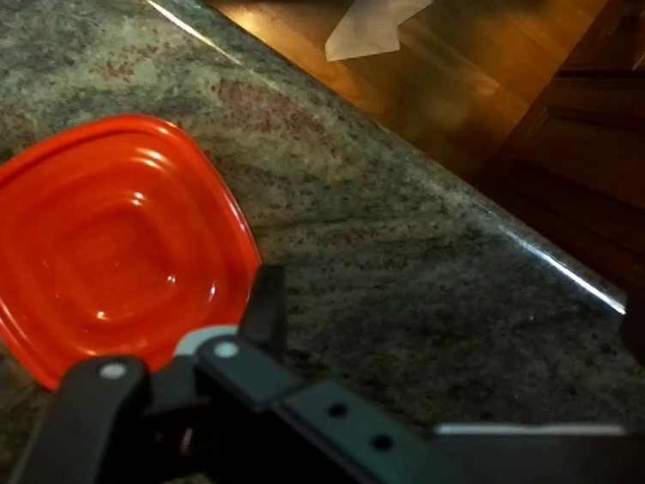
Q: Estimate the camera's range to the spot at <475, 202>.
A: 380 millimetres
Q: Give the range difference of the spot at <388, 50> relative to the spot at <64, 159>.
A: 899 millimetres
Q: Between the spot at <338, 293> and the spot at <475, 202>, what's the distance?
A: 100 millimetres
Q: From where the camera is, is the spot at <388, 305> the more distant one compared to the spot at <292, 21>? Write 1 for yes and 0 for no.
A: 0
